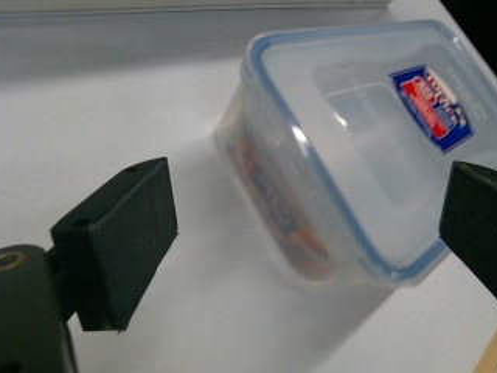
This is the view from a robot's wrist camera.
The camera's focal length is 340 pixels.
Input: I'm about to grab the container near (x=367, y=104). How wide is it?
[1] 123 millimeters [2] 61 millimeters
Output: 1
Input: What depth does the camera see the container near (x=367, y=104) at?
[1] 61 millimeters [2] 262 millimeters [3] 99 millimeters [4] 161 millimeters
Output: 4
